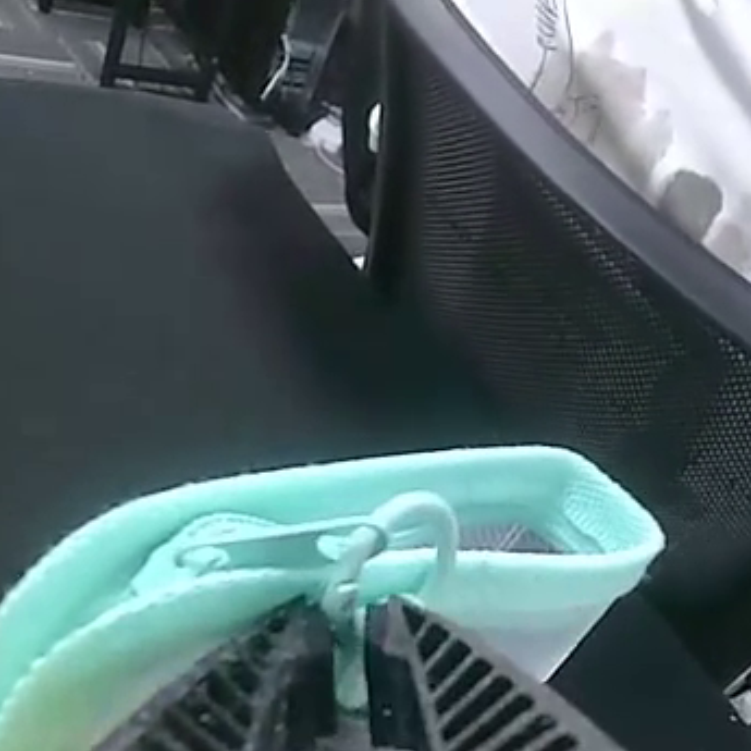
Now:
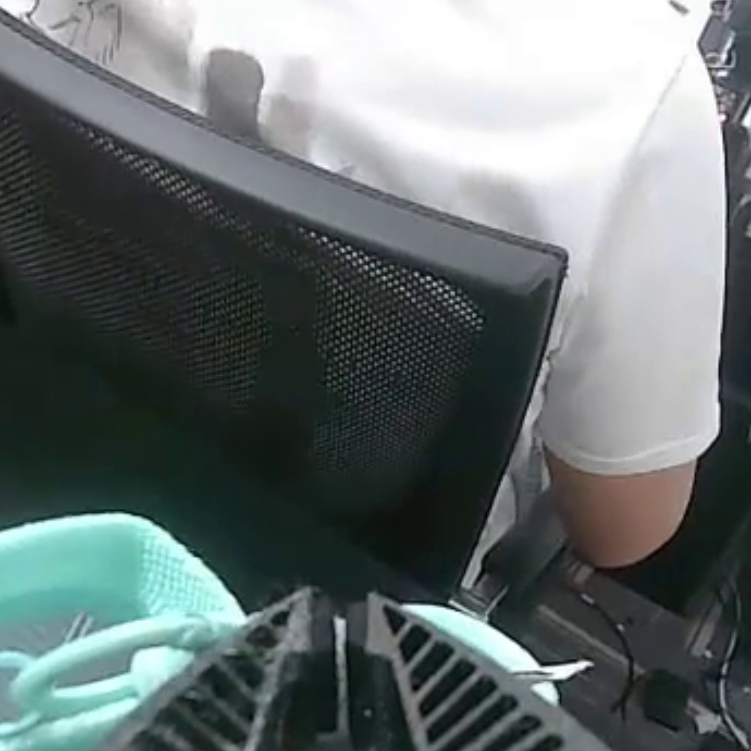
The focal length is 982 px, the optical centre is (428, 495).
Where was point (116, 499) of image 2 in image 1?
hidden
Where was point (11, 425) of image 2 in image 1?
[402, 430]
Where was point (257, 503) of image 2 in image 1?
hidden
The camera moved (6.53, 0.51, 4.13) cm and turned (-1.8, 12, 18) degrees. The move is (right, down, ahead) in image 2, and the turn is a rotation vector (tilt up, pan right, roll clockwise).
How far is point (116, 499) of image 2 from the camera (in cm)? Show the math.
In image 1: hidden, so can't triangulate
Depth ≈ 45.9 cm
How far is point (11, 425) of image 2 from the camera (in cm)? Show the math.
In image 1: (402, 430)
Lens distortion: small
With the camera's turn undone = (402, 430) rotated by (1.8, -12, -18) degrees = (170, 441)
Disparity in x = 170 − 11 = 159 px
Pixels from centre = 170 − 428 = -258 px
Depth = (focal length × move right − pixels from centre × move ahead) / disparity = (982 × 6.53 − (-258) × 4.13) / 159 = (6412.46 − (-1065.54)) / 159 = 7478 / 159 = 47.0 cm
